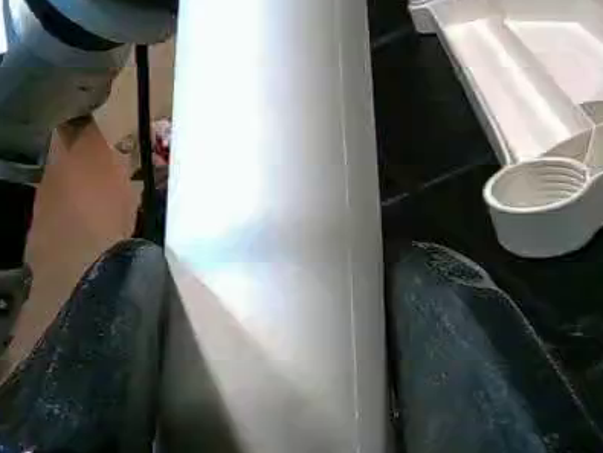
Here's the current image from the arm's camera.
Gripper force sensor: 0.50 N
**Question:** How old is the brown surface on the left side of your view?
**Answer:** I can't tell its age from a photo.

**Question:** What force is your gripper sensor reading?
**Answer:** 0.50 N

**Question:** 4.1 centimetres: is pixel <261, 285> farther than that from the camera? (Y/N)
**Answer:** Y

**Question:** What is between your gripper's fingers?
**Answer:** A long, smooth white cylinder is between my two dark fingers.

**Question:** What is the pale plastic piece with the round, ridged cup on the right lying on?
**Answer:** It is lying on a black surface.

